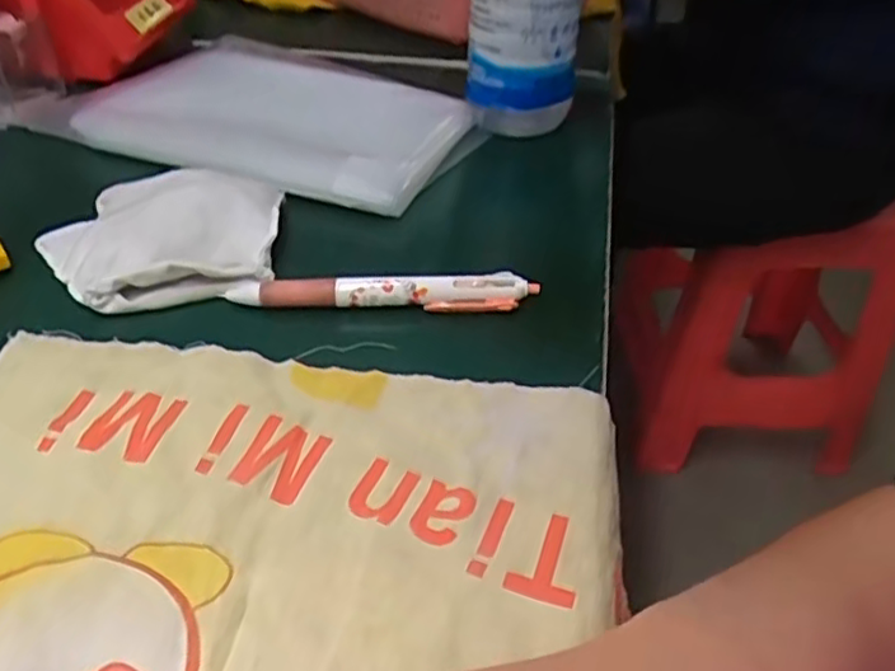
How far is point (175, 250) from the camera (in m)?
0.374
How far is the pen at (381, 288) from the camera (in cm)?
35.7
